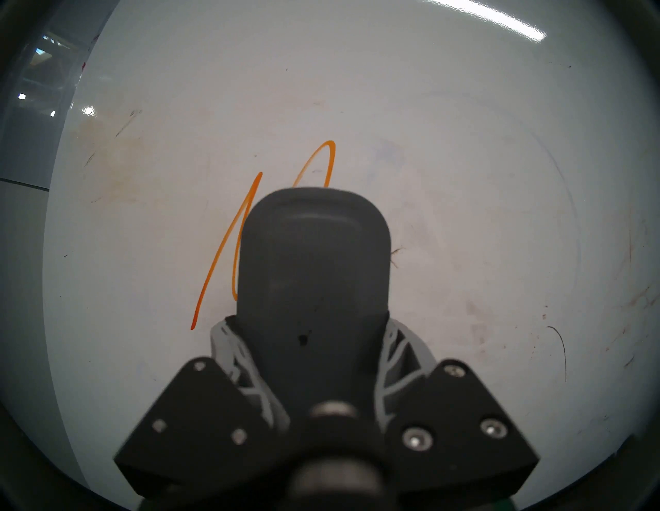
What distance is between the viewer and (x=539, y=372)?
0.152 metres

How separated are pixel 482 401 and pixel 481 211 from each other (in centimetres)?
12.1

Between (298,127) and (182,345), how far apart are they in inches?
6.25

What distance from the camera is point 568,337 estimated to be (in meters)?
0.150

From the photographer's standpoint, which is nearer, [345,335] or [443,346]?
[345,335]

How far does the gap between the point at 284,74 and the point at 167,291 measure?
0.156 meters

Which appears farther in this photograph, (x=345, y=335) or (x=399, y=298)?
(x=399, y=298)

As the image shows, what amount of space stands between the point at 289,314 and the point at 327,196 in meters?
0.046

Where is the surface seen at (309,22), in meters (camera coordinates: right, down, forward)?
(-0.011, -0.146, 0.140)

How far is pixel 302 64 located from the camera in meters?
0.142

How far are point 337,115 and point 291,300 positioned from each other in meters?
0.113

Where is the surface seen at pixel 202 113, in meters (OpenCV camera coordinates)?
(-0.077, -0.086, 0.146)

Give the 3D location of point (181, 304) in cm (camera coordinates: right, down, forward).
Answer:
(-9.4, 3.5, 15.5)

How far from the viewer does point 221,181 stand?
0.149m

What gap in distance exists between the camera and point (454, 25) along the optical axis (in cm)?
13.7

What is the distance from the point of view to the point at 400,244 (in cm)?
14.9

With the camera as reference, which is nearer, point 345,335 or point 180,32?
point 345,335

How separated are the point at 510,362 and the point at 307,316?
15.5 cm

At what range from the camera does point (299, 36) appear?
14.1 centimetres

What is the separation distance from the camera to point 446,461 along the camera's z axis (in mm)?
43

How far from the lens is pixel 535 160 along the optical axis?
14.2 centimetres
